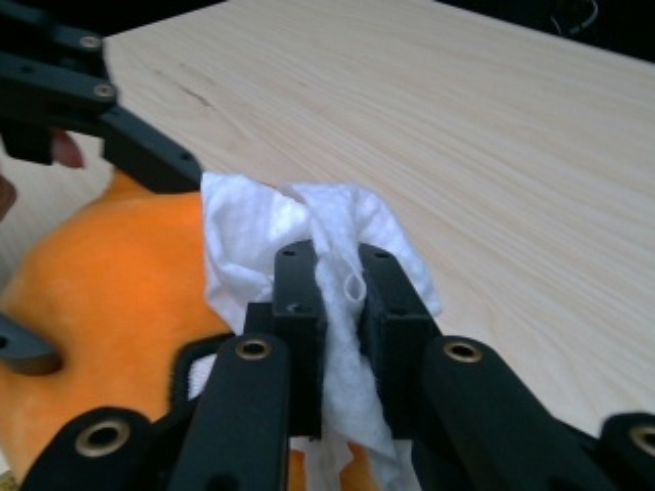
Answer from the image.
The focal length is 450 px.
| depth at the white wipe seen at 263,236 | 0.109 meters |
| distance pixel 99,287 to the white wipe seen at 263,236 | 0.044 meters |
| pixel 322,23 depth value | 0.487 meters |
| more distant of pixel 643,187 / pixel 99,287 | pixel 643,187 |
